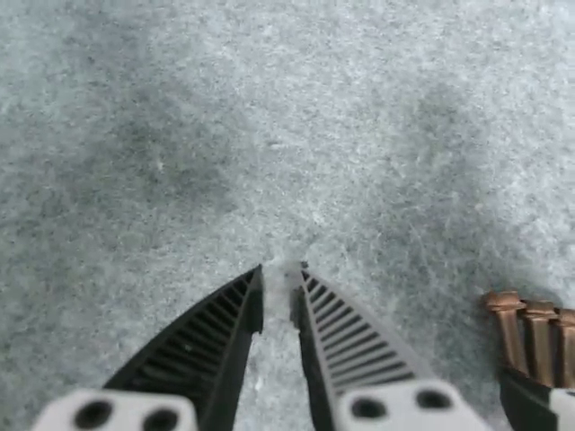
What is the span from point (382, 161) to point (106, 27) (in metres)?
0.18

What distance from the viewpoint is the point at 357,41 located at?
26.0cm

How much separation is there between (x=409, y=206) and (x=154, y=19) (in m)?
0.19

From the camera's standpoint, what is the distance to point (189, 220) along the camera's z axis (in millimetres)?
215

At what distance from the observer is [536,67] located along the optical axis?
0.886 ft

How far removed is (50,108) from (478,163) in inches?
9.74

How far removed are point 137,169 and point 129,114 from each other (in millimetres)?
34

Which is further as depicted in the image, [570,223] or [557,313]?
[570,223]

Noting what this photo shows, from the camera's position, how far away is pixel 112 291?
20.1 cm

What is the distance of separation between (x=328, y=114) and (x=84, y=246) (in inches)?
6.01

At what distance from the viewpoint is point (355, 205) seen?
0.23 m

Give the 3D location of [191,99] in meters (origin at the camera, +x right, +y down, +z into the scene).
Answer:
(-0.056, -0.068, 0.236)

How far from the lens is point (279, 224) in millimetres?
219

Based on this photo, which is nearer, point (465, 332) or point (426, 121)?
point (465, 332)

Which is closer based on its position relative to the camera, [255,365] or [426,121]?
[255,365]

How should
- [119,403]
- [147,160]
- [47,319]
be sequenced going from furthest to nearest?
[147,160] > [47,319] > [119,403]

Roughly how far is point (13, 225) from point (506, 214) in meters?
0.27

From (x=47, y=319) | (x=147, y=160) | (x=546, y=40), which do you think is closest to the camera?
(x=47, y=319)

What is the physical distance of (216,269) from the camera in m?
0.21

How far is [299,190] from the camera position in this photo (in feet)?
0.74

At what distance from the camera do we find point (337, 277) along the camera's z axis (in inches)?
8.44

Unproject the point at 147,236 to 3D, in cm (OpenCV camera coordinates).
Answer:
(-7.2, 1.1, 21.0)

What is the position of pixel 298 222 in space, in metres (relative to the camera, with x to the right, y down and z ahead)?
(0.006, 0.004, 0.221)
